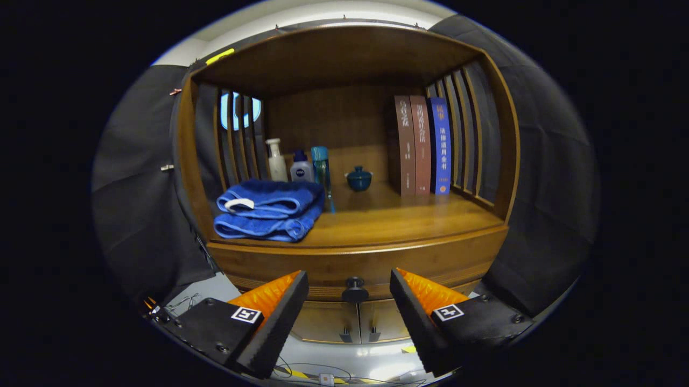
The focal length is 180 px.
the wooden cabinet at pixel (x=355, y=252) distance from lens (centimetres): 21.6
measured depth of point (x=395, y=257) (centimetres): 21.7
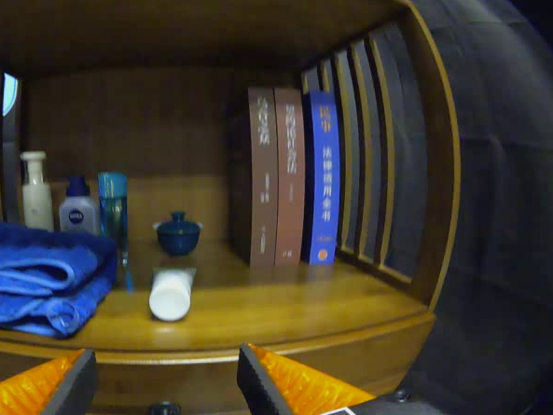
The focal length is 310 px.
point (x=233, y=413) distance from lens (centimetres): 19.7
measured depth of the brown wooden cabinet at pixel (x=159, y=9) (centimetres): 27.0
